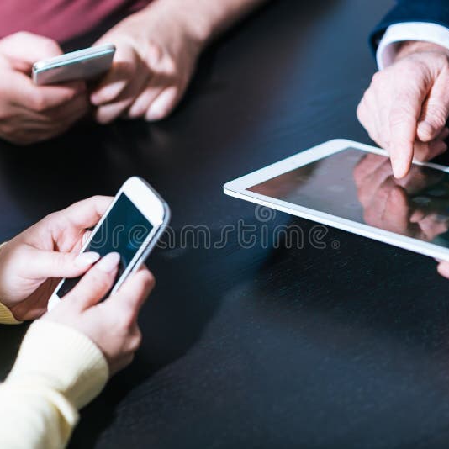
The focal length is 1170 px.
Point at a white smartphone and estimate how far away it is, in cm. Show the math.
Position in the image: (124, 232)
Edge pixels: (52, 308), (156, 193)
Size in pixels = √((156 - 52)² + (308 - 193)²) = 155 px
True size ≈ 11.8 cm
Depth = focal length × true size / size in pixels = 1170 × 11.8 / 155 = 89.1 cm
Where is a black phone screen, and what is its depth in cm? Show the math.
Position in the image: (116, 237)
Edge pixels: (62, 297), (139, 210)
Size in pixels = √((139 - 62)² + (297 - 210)²) = 116 px
True size ≈ 8.9 cm
Depth = focal length × true size / size in pixels = 1170 × 8.9 / 116 = 89.8 cm
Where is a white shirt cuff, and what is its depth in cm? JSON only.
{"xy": [421, 35], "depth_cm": 124.6}
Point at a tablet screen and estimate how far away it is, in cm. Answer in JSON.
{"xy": [402, 198], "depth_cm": 98.7}
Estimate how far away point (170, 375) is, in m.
0.86
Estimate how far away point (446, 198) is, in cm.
98.6
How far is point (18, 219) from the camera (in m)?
1.08
